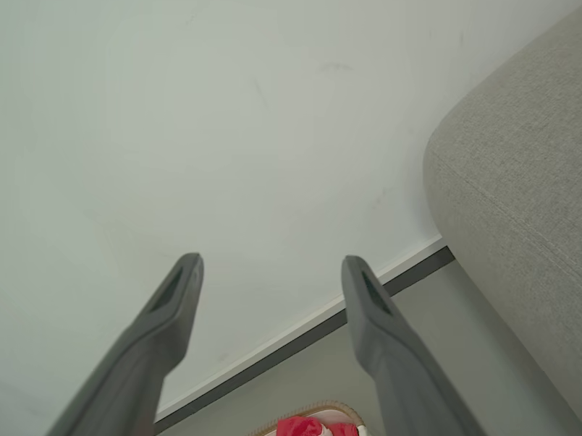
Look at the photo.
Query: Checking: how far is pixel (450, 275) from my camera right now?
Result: Looks like 681mm.
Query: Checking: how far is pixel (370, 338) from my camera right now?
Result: Looks like 82mm.
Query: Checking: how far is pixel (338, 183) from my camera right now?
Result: Looks like 609mm.
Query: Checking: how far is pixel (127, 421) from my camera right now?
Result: Looks like 60mm.
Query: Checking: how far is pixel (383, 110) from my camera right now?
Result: Looks like 558mm.
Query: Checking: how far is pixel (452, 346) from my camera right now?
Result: Looks like 583mm.
